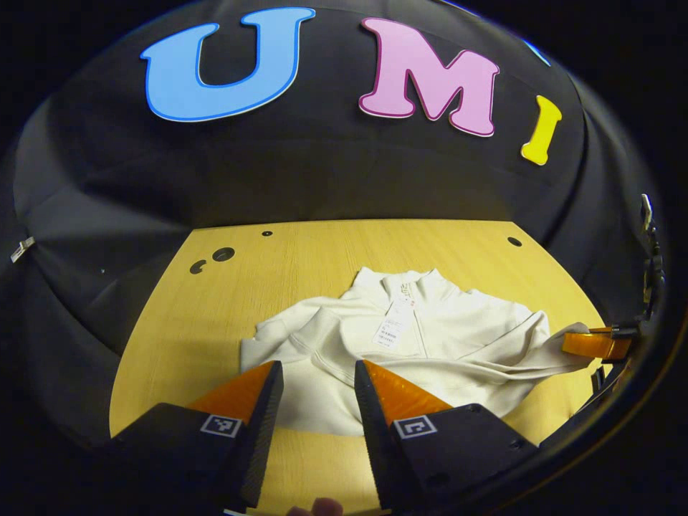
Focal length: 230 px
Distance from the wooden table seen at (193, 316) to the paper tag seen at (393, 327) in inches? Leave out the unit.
13.6
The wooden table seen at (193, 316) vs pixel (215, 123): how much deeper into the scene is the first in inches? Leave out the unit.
2.5
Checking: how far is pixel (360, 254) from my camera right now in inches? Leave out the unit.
19.9
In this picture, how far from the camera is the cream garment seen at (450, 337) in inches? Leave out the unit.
13.1
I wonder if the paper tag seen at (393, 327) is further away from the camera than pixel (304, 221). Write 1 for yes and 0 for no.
0
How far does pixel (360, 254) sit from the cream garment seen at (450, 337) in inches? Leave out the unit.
10.8
